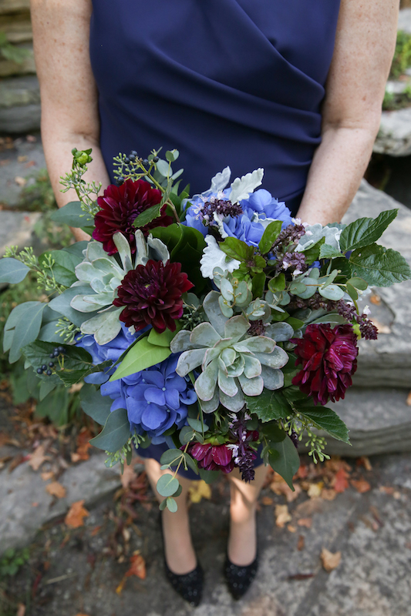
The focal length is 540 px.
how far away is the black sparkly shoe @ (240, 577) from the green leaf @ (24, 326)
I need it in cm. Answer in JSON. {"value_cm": 82}
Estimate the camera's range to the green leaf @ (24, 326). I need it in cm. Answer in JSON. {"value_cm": 67}
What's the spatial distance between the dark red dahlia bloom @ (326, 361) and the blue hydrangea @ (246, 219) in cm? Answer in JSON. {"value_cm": 17}
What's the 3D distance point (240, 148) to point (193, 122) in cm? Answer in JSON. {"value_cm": 8}
